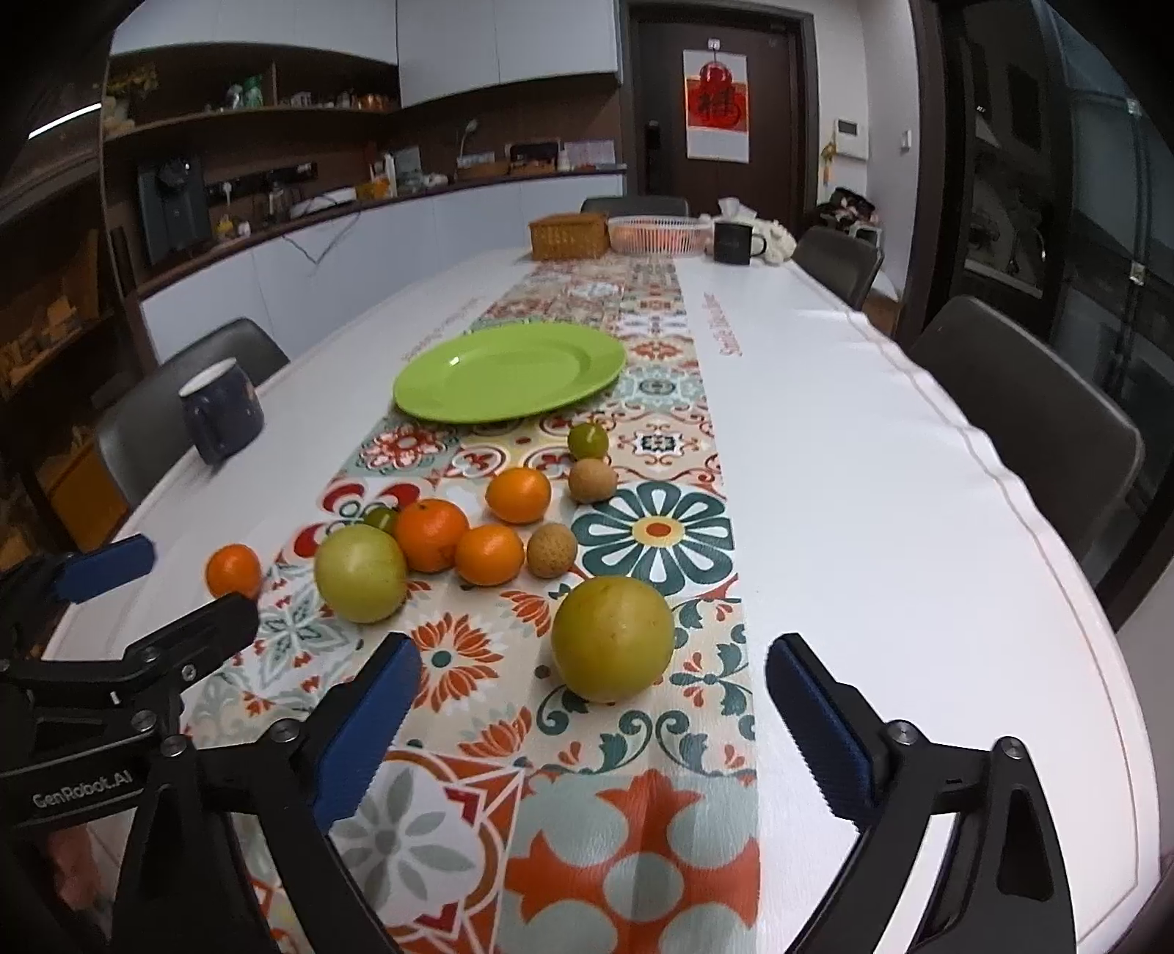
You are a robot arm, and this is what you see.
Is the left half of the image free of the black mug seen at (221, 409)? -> no
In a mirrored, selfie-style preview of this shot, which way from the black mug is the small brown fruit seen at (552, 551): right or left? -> left
